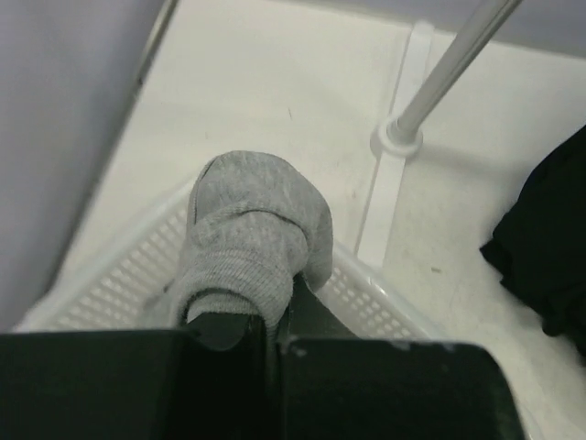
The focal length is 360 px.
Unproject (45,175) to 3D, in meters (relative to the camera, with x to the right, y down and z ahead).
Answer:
(-0.255, -0.050, 0.370)

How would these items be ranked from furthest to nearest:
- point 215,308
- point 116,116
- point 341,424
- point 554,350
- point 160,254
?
point 116,116, point 554,350, point 160,254, point 215,308, point 341,424

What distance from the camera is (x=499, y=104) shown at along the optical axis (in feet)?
1.571

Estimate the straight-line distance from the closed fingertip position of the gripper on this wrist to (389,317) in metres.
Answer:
0.174

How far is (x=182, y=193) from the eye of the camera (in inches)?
12.05

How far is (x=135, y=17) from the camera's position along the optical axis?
18.64 inches

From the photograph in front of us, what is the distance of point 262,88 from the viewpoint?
47.3cm

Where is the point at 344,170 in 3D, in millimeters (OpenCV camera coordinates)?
(65, -65, 437)

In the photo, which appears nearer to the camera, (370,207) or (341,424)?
(341,424)

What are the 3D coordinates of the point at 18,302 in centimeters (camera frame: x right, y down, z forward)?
(-28.2, 8.2, 36.9)

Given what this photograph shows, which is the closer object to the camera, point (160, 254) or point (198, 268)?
point (198, 268)

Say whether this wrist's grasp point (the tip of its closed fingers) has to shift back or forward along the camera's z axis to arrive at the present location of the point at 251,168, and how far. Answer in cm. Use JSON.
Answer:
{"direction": "back", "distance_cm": 2.8}

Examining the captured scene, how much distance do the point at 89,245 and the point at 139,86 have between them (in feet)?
0.734

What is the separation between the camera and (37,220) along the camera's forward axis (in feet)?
1.216

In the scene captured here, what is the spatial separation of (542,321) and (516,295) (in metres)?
0.043

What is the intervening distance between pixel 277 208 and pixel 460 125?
43.4 cm

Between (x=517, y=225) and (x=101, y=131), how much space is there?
1.610 ft

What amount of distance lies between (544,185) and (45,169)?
50.9cm

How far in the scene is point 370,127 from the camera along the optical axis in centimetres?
45.8

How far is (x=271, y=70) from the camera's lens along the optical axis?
0.484m

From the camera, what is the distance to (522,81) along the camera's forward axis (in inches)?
19.47

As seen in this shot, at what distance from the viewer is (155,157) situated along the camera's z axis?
43.3cm

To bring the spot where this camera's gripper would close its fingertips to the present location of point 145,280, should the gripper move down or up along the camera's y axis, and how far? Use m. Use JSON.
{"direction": "down", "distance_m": 0.035}

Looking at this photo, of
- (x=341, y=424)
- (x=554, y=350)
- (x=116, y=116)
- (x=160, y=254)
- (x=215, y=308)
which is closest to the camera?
(x=341, y=424)

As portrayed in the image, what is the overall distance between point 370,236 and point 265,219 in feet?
0.962

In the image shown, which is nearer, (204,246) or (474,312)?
(204,246)

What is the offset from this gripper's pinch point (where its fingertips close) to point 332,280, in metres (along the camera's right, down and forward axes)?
(0.042, 0.033, 0.166)
